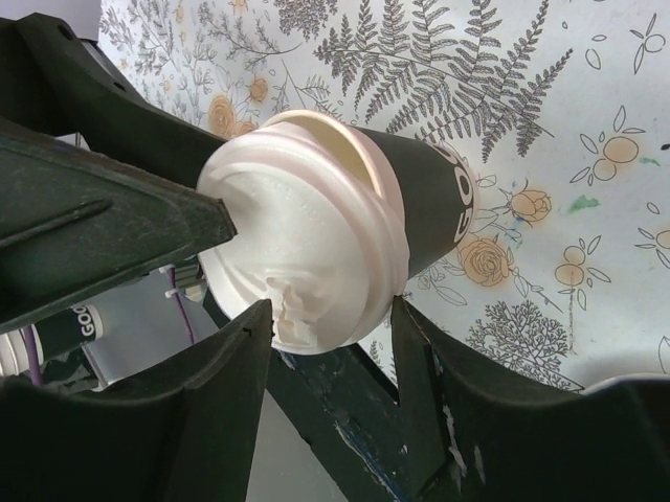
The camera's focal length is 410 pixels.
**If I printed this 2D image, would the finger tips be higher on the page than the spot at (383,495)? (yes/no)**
Yes.

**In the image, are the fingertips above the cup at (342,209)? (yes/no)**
No.

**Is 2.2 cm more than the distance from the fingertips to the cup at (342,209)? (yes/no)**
No.

